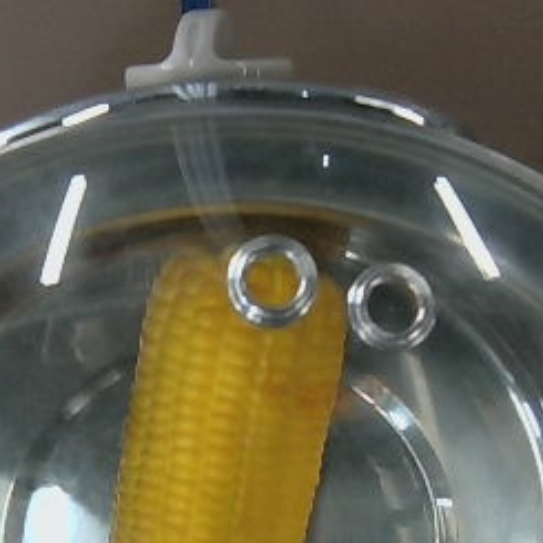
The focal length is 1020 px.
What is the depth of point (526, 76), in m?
0.314
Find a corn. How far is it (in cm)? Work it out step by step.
Location: (231, 400)
Endpoints: (124, 440), (319, 472)
Span in the image = sqrt((319 - 124)^2 + (472 - 440)^2) = 198 px
Real span ≈ 4.9 cm
Distance from the camera = focal length * real span / span in the image = 1020 * 4.9 / 198 = 25.2 cm
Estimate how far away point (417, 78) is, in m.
0.313
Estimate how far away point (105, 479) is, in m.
0.293
